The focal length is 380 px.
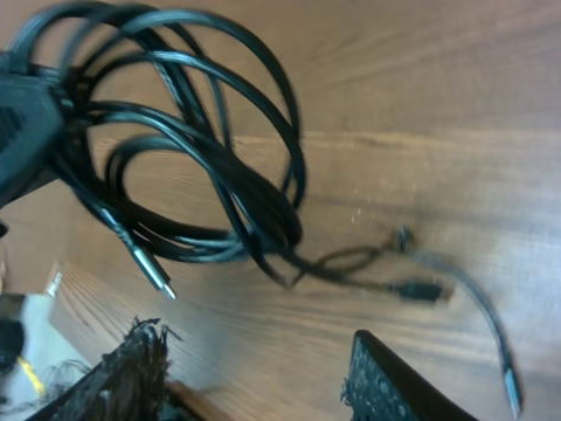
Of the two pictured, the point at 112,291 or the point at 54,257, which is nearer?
the point at 112,291

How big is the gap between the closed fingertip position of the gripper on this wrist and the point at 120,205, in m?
0.103

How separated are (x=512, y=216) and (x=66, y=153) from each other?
311 millimetres

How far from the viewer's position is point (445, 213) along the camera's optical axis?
1.103 feet

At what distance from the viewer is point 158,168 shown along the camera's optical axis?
0.660 meters

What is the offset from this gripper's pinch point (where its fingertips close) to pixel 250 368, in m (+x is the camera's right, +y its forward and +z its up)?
(-0.030, 0.342, -0.149)

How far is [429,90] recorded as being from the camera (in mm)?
369

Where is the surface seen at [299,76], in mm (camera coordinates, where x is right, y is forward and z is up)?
(24, 484, 171)

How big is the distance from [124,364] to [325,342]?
0.339 m

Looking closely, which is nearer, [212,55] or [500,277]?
[500,277]

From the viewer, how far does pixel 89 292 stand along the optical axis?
0.732 metres

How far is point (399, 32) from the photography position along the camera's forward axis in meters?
0.404

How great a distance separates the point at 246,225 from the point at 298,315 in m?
0.275

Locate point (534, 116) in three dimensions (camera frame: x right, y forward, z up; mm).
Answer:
(202, 309, 75)

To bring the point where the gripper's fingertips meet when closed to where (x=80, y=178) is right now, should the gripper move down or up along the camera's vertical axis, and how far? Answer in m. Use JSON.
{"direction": "up", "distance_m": 0.048}

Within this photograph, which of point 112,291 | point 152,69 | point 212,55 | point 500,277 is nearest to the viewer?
point 500,277

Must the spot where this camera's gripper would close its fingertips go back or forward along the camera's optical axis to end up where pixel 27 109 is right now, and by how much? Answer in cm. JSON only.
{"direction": "forward", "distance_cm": 2.9}

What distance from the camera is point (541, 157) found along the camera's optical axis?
0.985 feet

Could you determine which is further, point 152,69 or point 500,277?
point 152,69

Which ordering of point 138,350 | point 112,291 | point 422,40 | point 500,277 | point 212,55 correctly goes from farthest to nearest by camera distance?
point 112,291 > point 212,55 > point 422,40 > point 500,277 > point 138,350

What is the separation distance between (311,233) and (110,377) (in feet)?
1.188

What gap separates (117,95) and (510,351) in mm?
856

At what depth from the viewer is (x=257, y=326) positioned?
44.4 centimetres

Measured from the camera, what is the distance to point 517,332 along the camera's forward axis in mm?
287

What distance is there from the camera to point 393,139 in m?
0.383

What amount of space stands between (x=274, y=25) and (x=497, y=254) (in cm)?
42.0

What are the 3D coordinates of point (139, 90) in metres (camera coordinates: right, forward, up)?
(-0.294, 0.774, 0.250)
